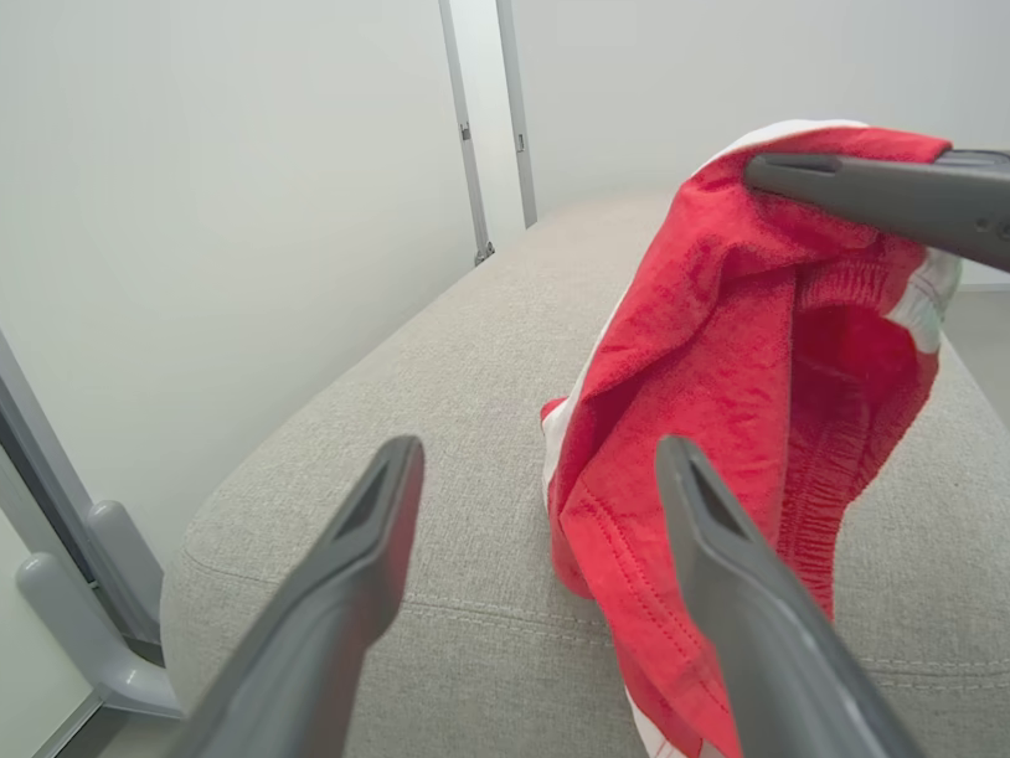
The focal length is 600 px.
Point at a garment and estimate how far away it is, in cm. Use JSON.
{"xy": [756, 356], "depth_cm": 18.5}
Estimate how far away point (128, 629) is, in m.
0.64
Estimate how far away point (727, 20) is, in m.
1.13
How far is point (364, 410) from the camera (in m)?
0.46
